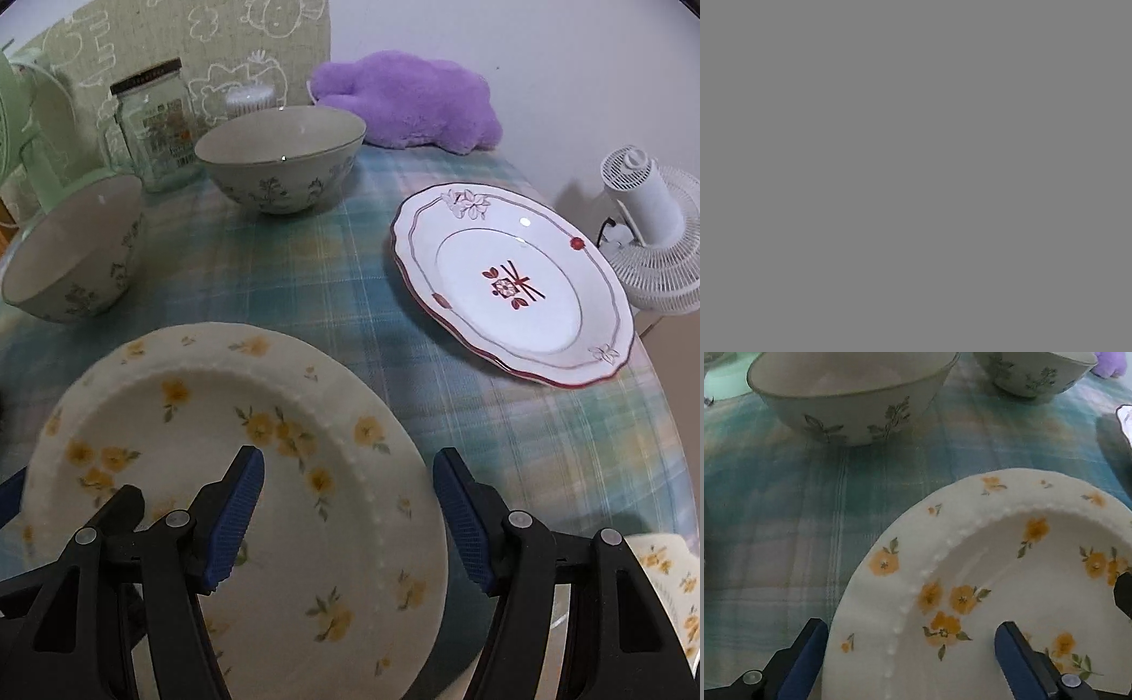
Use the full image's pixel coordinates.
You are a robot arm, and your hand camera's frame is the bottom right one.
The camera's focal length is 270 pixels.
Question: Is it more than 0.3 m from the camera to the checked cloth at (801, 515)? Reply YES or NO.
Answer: NO

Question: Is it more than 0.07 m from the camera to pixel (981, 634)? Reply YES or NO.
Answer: YES

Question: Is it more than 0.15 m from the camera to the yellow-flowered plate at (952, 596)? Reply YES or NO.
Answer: NO

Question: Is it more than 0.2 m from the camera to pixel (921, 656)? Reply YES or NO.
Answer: NO

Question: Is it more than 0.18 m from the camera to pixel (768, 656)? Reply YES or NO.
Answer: NO

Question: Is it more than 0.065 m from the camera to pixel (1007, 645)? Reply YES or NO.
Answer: YES

